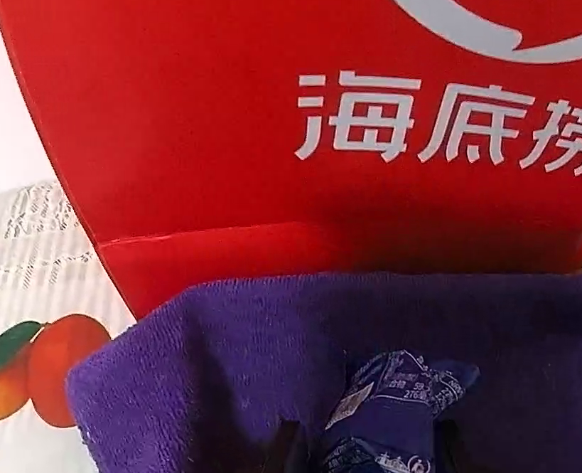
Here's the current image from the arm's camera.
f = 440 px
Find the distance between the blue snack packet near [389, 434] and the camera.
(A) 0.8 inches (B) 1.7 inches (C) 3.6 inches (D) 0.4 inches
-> C
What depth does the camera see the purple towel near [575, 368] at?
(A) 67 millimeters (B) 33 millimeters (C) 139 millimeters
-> C
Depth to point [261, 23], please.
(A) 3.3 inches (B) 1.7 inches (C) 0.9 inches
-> A
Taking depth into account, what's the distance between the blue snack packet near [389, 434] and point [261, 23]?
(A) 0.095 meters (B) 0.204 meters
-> A
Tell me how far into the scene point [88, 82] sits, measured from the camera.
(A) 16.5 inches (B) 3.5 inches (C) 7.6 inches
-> B
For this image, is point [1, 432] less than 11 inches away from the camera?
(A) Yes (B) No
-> A
